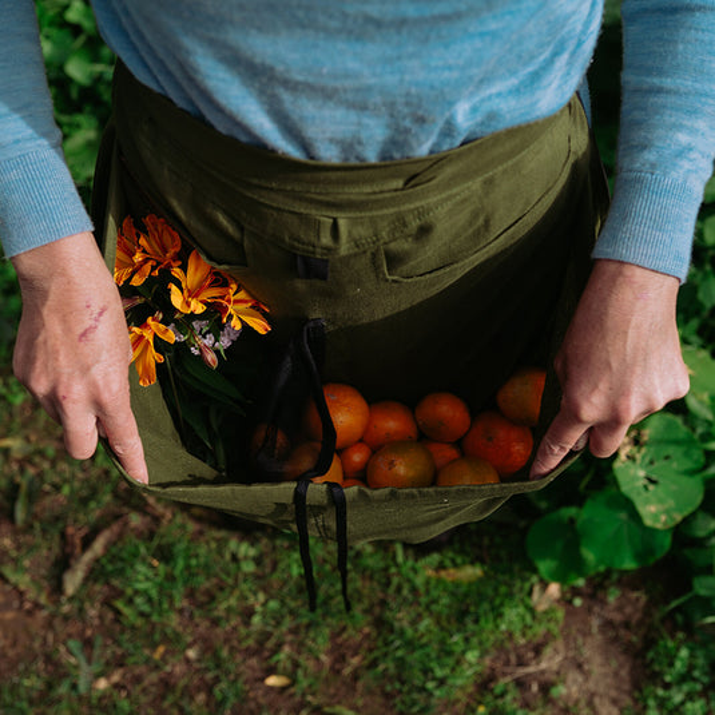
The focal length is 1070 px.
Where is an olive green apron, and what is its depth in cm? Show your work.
Location: (366, 283)
Edges: (106, 255), (575, 304)
Apparent size = √((575 - 106)² + (304 - 255)²) = 472 px
True size ≈ 36.0 cm
Depth = focal length × true size / apparent size = 1070 × 36.0 / 472 = 81.6 cm
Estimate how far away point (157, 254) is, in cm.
83.4
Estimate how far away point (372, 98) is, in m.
0.666
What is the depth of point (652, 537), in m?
1.166
